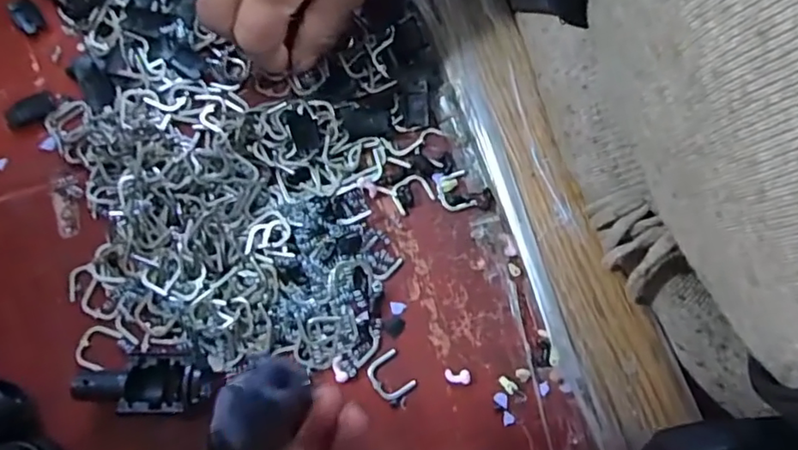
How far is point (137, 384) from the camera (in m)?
0.23
